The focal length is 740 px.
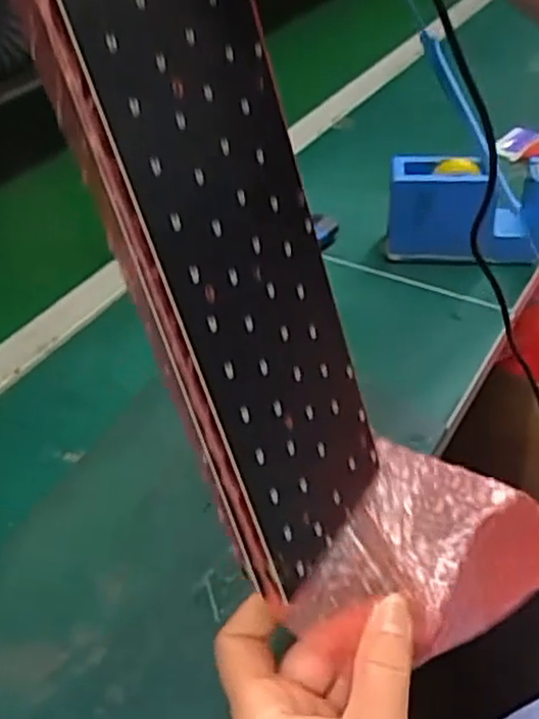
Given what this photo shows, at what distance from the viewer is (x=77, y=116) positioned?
0.742 ft

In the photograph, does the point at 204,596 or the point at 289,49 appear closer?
the point at 204,596

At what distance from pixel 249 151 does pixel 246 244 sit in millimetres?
35

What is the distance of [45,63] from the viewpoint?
221 millimetres

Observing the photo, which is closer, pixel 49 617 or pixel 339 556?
pixel 339 556

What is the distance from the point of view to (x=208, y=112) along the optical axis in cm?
26.2

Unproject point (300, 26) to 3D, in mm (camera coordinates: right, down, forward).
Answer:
(40, -423, 939)

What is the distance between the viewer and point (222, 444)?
27.4cm

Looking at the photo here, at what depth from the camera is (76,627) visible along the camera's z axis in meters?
0.41

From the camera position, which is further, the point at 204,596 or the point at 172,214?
the point at 204,596

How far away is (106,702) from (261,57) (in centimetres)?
31.4

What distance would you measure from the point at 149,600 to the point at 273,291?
215 millimetres

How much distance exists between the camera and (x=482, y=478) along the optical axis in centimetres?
35.9

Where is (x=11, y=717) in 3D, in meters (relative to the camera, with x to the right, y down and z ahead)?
(-0.127, 0.176, 0.371)

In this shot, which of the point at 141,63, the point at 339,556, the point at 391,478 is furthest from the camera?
the point at 391,478

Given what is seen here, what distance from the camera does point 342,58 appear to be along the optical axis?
99.3 cm

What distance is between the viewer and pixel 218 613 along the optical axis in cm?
40.8

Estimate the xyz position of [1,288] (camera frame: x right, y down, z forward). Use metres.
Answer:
(-0.316, -0.084, 0.888)

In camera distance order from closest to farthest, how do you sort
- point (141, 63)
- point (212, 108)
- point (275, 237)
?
point (141, 63), point (212, 108), point (275, 237)

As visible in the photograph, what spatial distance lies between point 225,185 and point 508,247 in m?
0.43

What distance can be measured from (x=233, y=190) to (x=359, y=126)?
25.52 inches

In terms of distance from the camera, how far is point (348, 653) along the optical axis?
32.5 cm

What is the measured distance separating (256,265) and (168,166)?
2.22 inches
